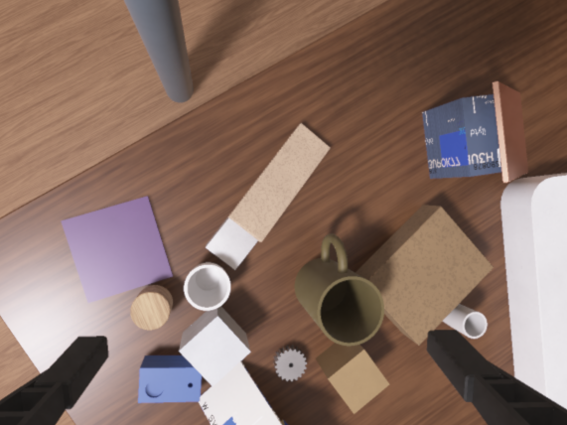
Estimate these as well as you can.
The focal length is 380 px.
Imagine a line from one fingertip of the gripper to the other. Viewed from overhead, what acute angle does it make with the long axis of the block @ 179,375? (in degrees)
4 deg.
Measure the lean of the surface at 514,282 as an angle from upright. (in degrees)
0 deg.
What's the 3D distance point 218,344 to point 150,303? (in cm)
8.7 cm.
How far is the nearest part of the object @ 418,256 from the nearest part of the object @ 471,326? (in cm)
1.2 cm.
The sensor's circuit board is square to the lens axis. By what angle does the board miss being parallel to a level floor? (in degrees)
11 deg.
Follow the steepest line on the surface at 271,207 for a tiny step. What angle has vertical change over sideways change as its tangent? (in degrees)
10 deg.
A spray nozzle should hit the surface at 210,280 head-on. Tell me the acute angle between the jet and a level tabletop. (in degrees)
90 deg.
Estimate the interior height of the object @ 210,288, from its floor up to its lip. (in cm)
4.2 cm.
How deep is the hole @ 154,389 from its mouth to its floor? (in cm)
0.3 cm.
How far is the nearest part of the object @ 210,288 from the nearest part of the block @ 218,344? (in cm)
0.6 cm.
